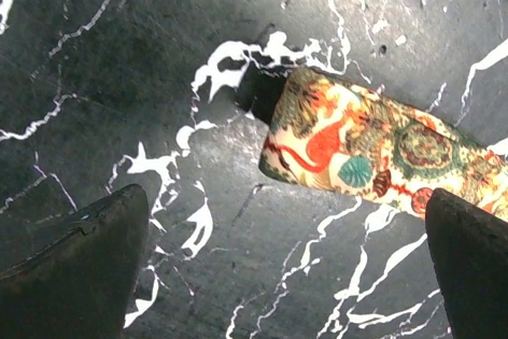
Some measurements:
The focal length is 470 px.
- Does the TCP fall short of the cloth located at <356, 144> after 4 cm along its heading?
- No.
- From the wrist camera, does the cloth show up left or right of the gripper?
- Right.
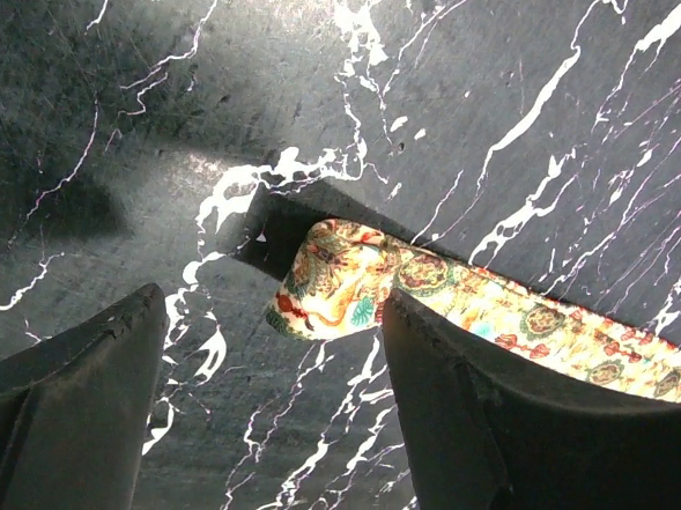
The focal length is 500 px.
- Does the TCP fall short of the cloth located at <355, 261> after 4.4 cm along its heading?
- No.
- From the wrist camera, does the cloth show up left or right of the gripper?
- Right.
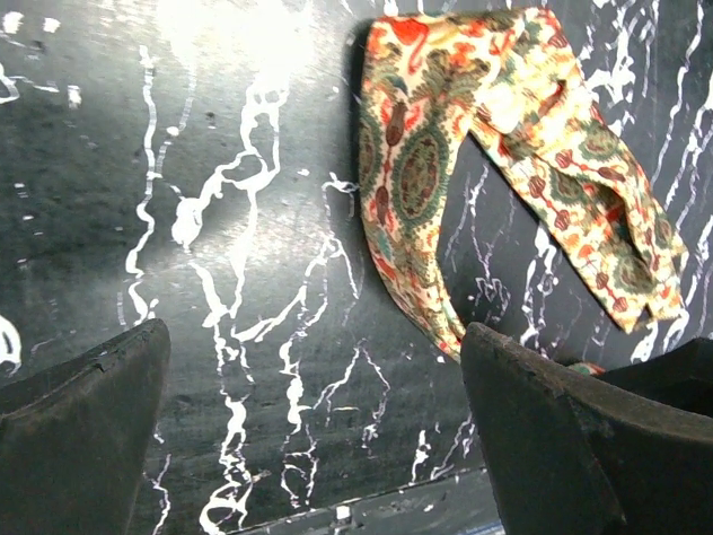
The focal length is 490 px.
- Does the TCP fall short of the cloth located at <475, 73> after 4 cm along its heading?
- Yes.
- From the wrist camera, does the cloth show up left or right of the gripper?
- Right.
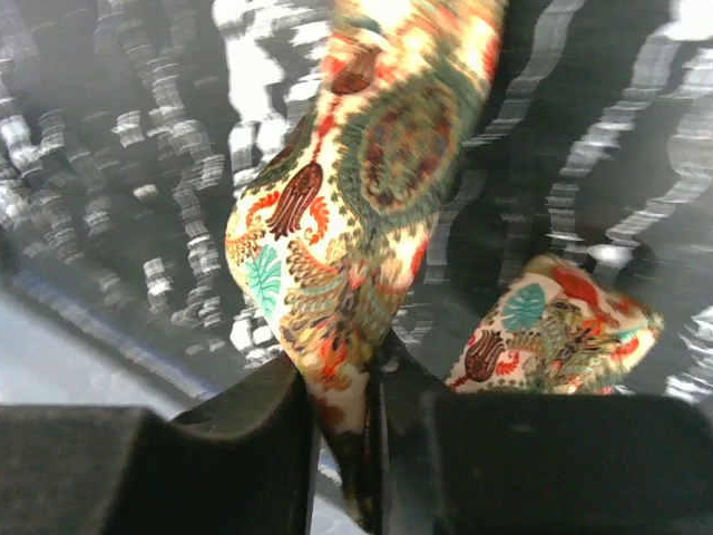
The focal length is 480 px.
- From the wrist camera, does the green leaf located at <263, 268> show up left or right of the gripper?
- Left.
